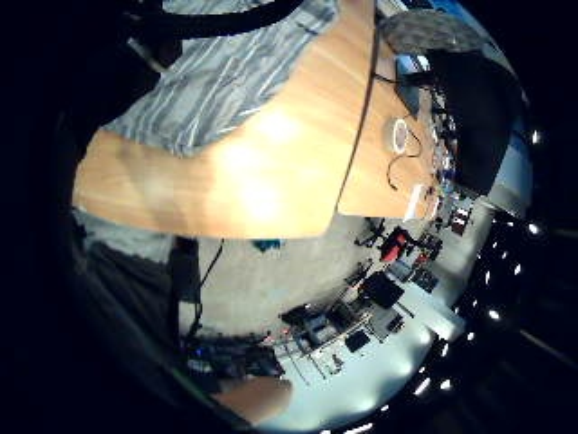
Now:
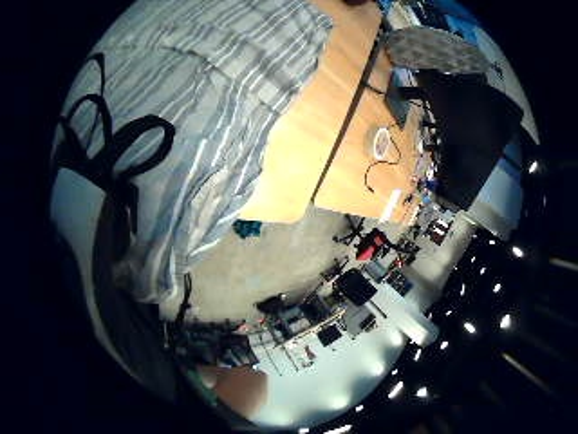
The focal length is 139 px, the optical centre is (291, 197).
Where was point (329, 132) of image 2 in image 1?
[349, 130]
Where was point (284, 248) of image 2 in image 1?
[305, 257]
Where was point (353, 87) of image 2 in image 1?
[364, 78]
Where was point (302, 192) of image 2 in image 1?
[324, 203]
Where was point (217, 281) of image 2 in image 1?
[239, 296]
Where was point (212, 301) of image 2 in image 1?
[235, 315]
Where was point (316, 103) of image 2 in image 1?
[330, 97]
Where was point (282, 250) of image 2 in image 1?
[304, 259]
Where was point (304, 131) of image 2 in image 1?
[320, 130]
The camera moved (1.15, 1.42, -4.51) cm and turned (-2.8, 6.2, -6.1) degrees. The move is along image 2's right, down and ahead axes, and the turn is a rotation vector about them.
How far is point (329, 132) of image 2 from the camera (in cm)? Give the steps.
In image 1: (349, 130)
Lens distortion: too large to triangulate
Depth by eye: about 28.3 cm
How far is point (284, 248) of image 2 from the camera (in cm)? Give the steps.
In image 1: (305, 257)
Lens distortion: small
Corrected for the turn = (305, 257) rotated by (2.8, -6.2, 6.1) degrees = (284, 249)
Disparity in y = 249 - 248 = 1 px, too small to triangulate
Depth by eye: about 161.4 cm
